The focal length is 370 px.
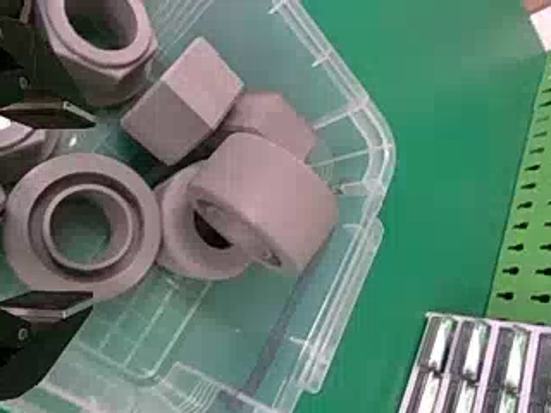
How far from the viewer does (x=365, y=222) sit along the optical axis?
0.911 ft

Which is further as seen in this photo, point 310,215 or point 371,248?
point 371,248

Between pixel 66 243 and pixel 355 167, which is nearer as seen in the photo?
pixel 66 243

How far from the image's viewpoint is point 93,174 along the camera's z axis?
0.239 m

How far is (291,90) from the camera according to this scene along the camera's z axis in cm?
30.7

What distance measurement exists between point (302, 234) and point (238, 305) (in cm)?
11.2

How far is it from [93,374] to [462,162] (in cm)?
65.6

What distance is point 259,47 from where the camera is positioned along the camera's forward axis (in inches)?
11.30

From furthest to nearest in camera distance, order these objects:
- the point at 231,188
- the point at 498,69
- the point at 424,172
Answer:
the point at 498,69 > the point at 424,172 > the point at 231,188

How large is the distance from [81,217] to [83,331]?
3.43 inches

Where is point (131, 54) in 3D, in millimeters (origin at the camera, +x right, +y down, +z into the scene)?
(-106, -112, 266)

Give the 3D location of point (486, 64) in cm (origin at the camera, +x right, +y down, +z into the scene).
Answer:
(42.6, -28.8, 77.5)

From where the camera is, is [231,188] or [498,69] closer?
[231,188]

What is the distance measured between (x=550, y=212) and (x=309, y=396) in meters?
0.573

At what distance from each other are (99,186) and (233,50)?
0.152m

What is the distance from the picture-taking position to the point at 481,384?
1.417 ft

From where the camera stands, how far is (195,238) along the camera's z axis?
0.916 feet

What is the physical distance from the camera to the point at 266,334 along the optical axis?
261 mm

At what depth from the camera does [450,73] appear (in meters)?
0.683

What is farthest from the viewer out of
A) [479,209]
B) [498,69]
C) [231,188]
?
[498,69]

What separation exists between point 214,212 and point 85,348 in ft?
0.474

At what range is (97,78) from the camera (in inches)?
10.32

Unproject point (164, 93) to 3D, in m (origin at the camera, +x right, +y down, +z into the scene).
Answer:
(-0.075, -0.076, 0.246)
